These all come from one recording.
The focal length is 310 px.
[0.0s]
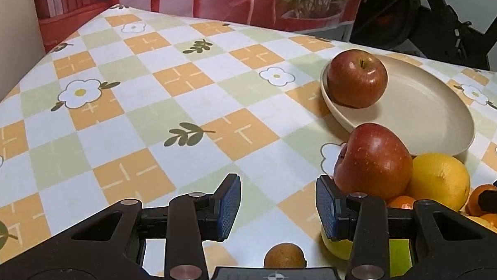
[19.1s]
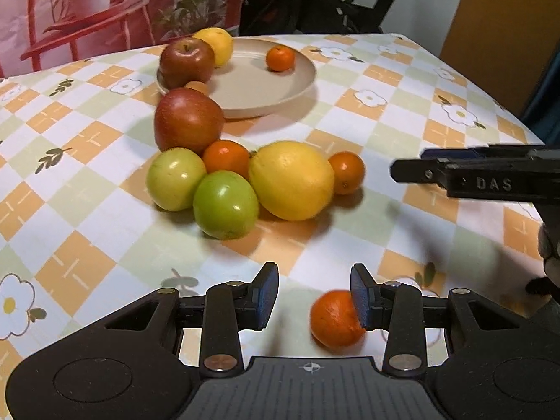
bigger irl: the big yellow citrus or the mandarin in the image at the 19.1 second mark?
the big yellow citrus
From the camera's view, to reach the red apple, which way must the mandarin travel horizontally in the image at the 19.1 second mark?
left
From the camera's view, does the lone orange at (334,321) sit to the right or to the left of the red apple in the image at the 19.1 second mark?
right
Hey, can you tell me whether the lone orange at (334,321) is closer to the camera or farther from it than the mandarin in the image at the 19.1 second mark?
closer
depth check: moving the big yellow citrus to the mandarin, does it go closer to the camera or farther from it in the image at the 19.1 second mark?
farther
